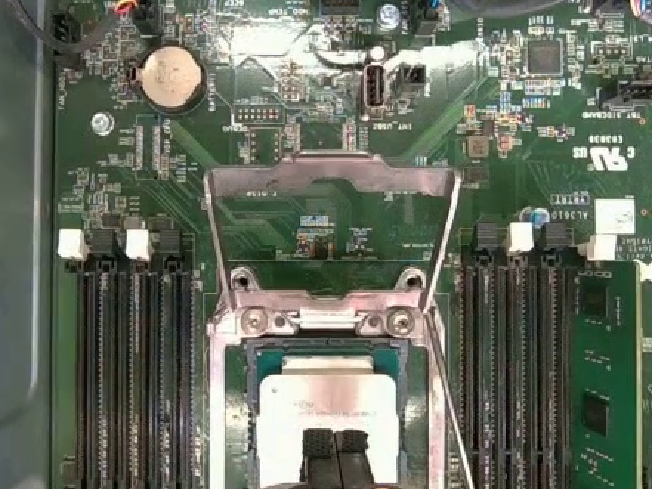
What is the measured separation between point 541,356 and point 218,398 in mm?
104

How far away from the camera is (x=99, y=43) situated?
0.623 feet

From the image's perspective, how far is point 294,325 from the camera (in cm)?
18.7

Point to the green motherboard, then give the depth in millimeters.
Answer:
(278, 89), 192 millimeters

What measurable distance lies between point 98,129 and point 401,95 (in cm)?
10.0

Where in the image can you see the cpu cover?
(330, 173)

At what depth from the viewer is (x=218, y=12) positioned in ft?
0.627

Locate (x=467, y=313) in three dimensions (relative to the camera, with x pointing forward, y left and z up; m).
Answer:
(0.191, -0.045, -0.022)

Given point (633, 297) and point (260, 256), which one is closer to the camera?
point (633, 297)

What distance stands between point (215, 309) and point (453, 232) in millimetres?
81

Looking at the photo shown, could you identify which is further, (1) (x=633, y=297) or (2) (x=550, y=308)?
(2) (x=550, y=308)

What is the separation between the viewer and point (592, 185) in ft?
0.638

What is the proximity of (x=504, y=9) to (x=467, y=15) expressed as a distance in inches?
0.53

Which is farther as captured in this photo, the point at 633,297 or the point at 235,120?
the point at 235,120

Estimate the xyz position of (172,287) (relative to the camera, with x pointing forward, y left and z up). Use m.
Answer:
(0.187, 0.049, -0.014)

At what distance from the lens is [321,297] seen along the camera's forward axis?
18.7 centimetres

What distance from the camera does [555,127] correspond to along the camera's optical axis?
194 mm

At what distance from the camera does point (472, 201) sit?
0.634ft

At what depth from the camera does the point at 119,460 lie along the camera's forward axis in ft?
0.615
